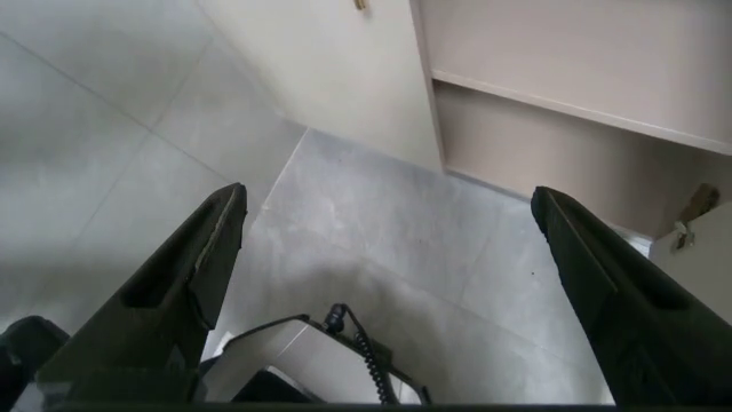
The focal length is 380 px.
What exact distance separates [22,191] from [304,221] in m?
0.56

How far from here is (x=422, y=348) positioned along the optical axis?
30.99 inches

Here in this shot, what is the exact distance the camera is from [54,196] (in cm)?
56.9

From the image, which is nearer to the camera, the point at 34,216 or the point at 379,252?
the point at 34,216

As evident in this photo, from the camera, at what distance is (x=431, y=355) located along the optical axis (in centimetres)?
77.8

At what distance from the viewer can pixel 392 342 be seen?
806 mm

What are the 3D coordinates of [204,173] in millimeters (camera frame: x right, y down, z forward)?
(-346, -65, 805)

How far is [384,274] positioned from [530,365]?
34.9cm

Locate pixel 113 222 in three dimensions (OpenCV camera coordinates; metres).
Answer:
(-0.453, 0.034, 0.672)

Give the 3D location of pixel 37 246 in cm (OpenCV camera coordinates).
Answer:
(-50.9, 6.7, 57.8)

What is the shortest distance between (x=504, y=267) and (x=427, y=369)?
0.26 meters

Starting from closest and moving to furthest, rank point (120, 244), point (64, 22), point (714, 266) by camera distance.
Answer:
1. point (714, 266)
2. point (64, 22)
3. point (120, 244)

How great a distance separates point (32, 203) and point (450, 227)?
28.32 inches

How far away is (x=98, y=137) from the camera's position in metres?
0.59

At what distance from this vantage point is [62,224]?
0.60 m

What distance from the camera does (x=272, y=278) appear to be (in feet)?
3.05

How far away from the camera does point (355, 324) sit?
0.81m

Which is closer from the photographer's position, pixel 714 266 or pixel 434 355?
pixel 714 266

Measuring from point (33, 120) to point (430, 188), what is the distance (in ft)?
2.27

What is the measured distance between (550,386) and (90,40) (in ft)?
3.13

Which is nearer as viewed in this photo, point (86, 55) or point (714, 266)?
point (714, 266)

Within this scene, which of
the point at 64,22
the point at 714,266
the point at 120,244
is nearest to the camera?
the point at 714,266

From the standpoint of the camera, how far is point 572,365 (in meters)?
0.71
